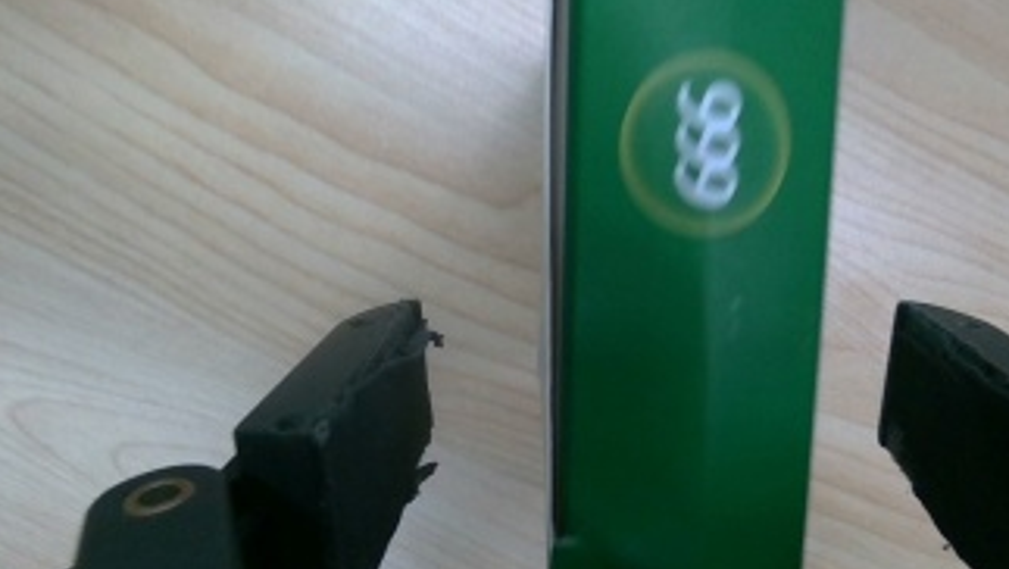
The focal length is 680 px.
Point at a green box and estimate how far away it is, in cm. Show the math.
Pixel: (698, 20)
Edges: (550, 259), (822, 271)
Apparent span = sqrt((822 - 550)^2 + (271 - 259)^2) = 272 px
True span ≈ 2.7 cm
Depth = focal length * true span / apparent span = 680 * 2.7 / 272 = 6.8 cm
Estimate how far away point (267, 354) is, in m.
0.198
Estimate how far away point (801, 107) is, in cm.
6.4
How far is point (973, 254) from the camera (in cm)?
22.0
